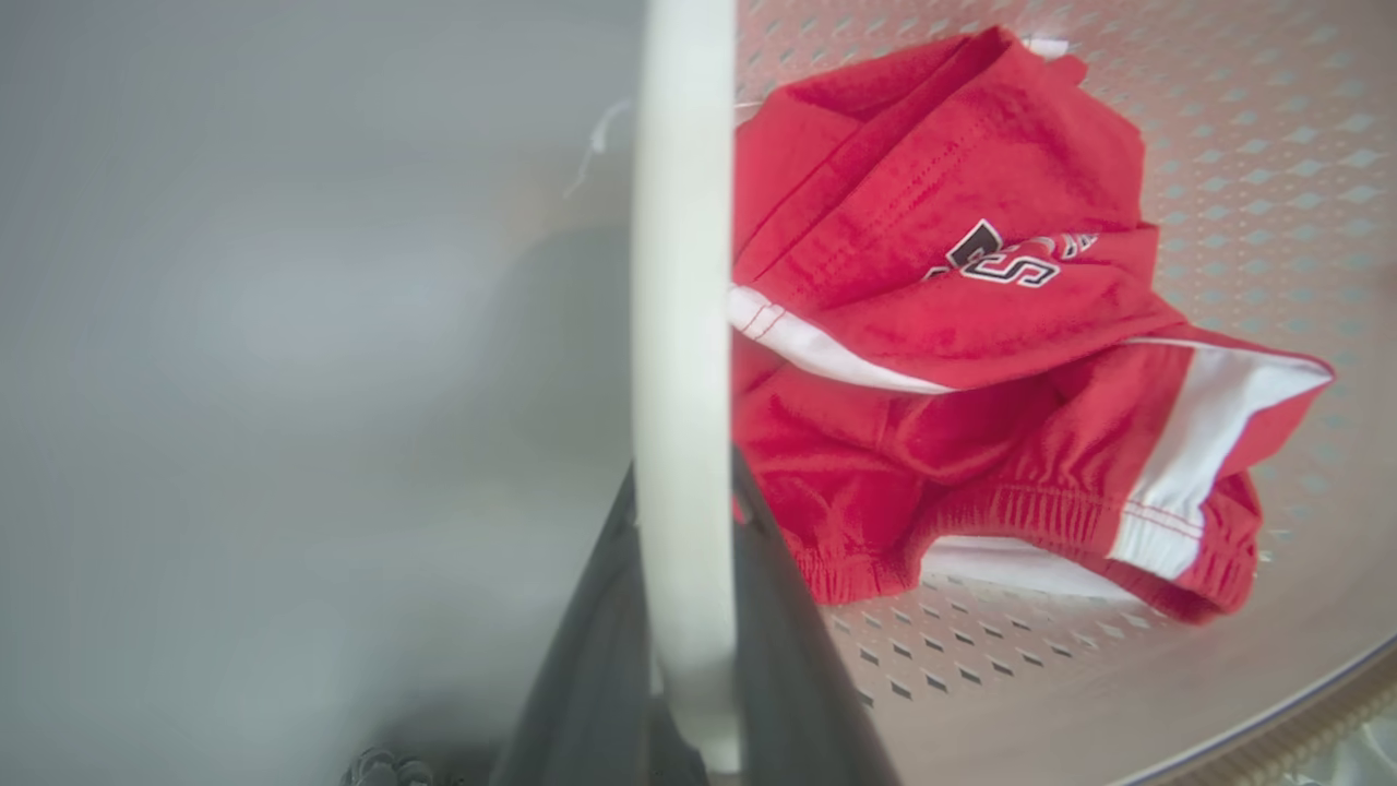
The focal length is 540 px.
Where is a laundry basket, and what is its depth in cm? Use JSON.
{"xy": [1026, 686], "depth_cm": 15.8}
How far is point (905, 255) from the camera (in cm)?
18.1
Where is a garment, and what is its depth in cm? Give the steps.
Location: (982, 394)
Edge pixels: (1020, 538), (1044, 62)
Size in pixels = sqrt((1044 - 1020)^2 + (538 - 62)^2) = 477 px
Physical size ≈ 15.1 cm
Distance from the camera = focal length * physical size / size in pixels = 540 * 15.1 / 477 = 17.1 cm
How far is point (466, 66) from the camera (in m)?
0.184
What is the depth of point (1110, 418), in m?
0.161
